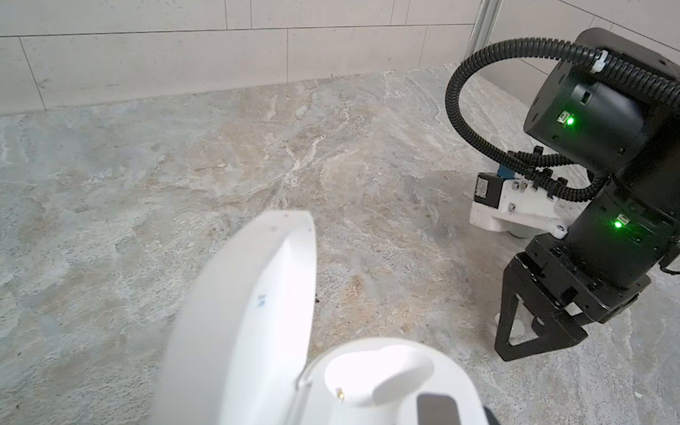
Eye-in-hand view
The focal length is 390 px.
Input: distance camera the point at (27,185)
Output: 39.5 cm
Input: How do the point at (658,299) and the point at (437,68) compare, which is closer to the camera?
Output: the point at (658,299)
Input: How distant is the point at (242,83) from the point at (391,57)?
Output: 30.9 cm
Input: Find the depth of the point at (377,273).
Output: 36.4 cm
